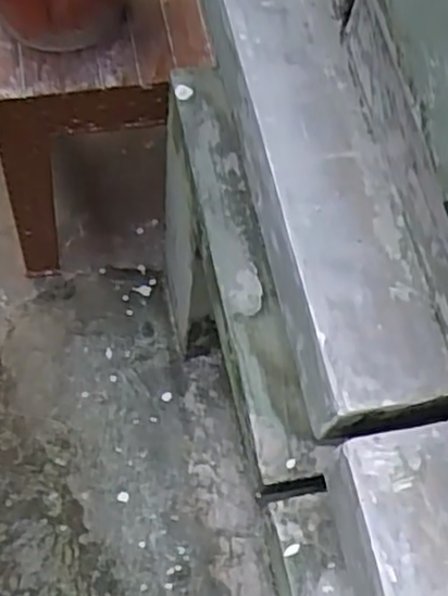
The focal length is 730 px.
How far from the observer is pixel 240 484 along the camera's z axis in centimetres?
124.5

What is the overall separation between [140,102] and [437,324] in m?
0.69

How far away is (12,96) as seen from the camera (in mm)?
1054

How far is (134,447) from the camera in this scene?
4.151 feet

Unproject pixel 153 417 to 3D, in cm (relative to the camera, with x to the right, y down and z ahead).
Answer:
(-12.6, 21.5, 128.8)

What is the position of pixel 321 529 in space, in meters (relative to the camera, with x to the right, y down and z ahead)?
(0.099, 0.237, 0.735)

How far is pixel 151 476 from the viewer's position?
4.100ft

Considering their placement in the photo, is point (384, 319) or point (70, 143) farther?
point (70, 143)

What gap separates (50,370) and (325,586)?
76.7 cm

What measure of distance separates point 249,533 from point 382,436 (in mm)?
783

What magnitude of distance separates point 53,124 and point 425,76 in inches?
35.03

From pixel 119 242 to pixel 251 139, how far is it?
0.90 meters

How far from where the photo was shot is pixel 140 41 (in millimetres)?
1166

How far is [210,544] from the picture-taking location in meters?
1.20

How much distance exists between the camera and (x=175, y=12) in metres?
1.20

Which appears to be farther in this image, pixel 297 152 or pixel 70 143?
pixel 70 143

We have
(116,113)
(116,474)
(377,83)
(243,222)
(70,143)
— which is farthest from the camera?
(70,143)

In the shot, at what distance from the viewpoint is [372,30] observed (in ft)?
1.89

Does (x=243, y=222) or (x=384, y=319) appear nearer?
(x=384, y=319)

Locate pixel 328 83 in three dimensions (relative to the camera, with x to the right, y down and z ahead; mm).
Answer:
(85, -175, 618)

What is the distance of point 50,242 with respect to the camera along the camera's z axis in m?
1.36

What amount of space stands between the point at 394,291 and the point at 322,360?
0.247 feet

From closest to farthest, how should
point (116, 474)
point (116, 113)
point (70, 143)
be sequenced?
point (116, 113), point (116, 474), point (70, 143)
